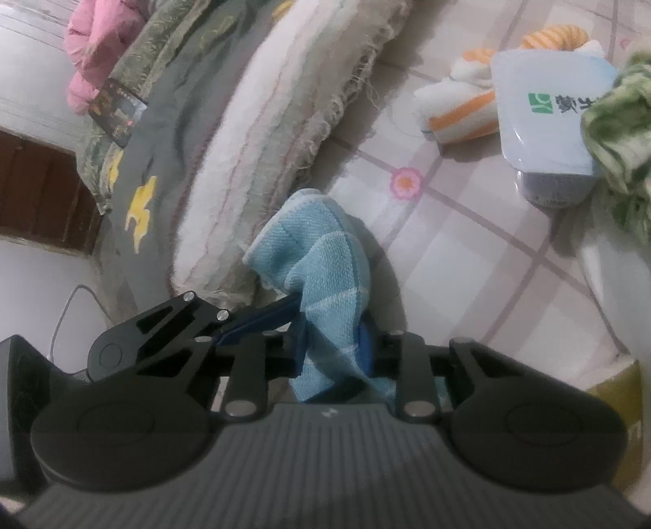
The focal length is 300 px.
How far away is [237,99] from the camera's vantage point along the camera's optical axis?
18.8cm

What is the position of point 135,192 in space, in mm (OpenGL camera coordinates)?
(-213, 63, -277)

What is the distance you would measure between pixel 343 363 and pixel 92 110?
622mm

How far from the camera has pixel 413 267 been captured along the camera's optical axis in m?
0.17

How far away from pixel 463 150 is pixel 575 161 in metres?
0.09

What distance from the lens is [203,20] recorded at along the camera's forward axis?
0.37 metres

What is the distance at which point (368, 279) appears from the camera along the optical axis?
0.14m

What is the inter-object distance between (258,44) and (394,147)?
139 millimetres

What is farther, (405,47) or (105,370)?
(405,47)

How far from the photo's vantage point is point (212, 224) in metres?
0.19

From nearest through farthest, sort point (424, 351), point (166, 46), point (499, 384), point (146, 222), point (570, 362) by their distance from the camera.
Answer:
point (499, 384) → point (424, 351) → point (570, 362) → point (146, 222) → point (166, 46)

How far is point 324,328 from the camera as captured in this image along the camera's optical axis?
0.426ft

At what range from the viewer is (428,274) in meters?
0.17

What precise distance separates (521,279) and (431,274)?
5.3 cm

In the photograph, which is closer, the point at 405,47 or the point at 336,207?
the point at 336,207

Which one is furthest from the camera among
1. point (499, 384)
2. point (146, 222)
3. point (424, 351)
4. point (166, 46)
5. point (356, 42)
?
point (166, 46)

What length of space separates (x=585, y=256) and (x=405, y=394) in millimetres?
123

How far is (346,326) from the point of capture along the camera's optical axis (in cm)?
12.6

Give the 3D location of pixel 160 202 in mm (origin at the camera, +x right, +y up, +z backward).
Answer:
(-132, 38, -207)

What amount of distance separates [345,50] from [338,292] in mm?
155

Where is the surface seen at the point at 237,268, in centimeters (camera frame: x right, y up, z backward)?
(-6.2, -1.2, -19.5)

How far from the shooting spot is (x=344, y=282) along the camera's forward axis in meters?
0.13
